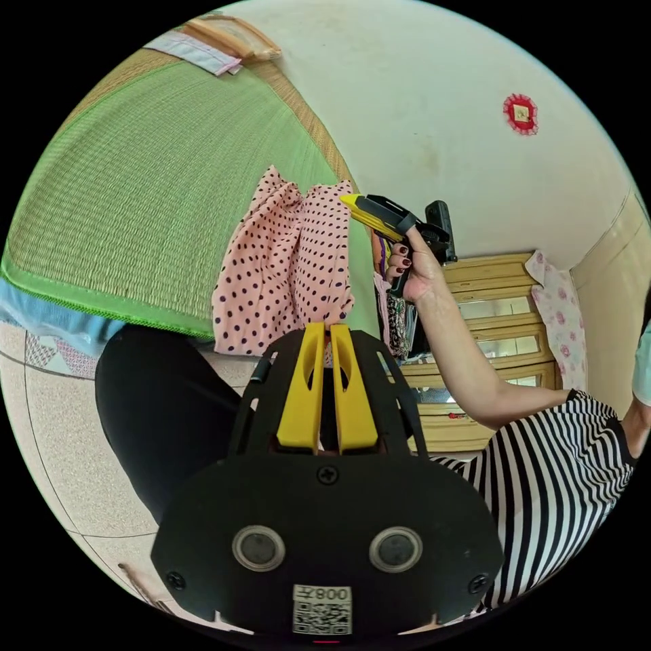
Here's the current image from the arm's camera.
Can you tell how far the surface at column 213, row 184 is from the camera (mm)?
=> It's roughly 196mm from the lens.
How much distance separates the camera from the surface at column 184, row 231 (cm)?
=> It's roughly 16.9cm from the lens.
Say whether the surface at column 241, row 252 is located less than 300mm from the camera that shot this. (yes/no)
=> Yes
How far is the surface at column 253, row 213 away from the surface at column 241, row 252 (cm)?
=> About 8.0cm.
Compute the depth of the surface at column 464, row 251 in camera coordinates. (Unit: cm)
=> Estimated at 151.9cm.
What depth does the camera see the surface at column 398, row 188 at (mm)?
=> 973mm, roughly.
